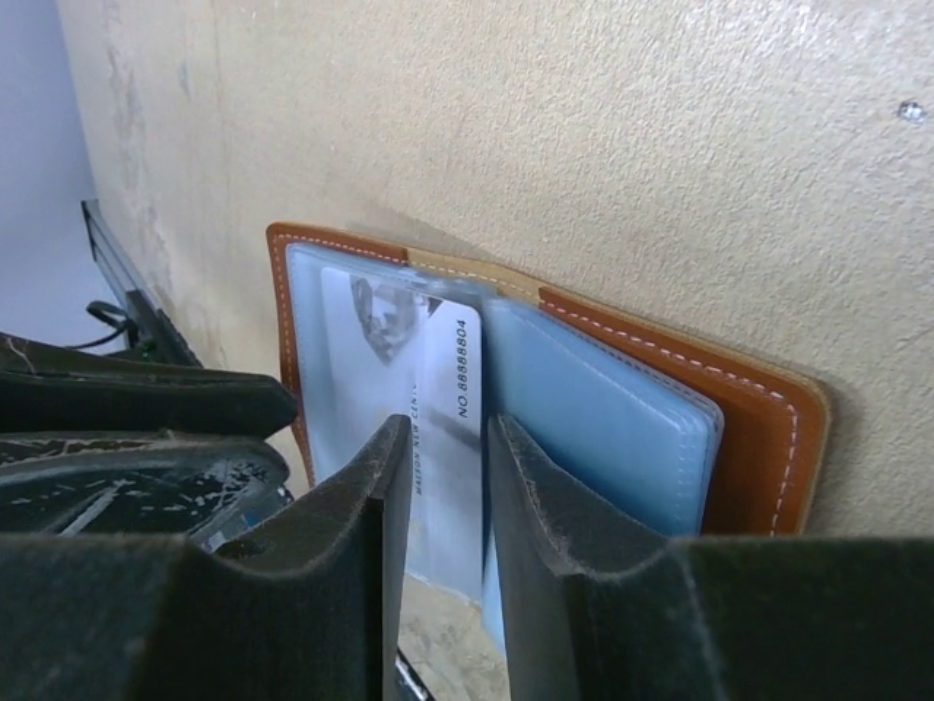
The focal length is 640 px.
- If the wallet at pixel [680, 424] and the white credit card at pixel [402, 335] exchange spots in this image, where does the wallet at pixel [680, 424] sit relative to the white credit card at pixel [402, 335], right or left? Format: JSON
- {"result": "left"}
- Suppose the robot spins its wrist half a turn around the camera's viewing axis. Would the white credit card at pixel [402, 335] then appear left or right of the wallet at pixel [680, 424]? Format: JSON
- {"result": "right"}
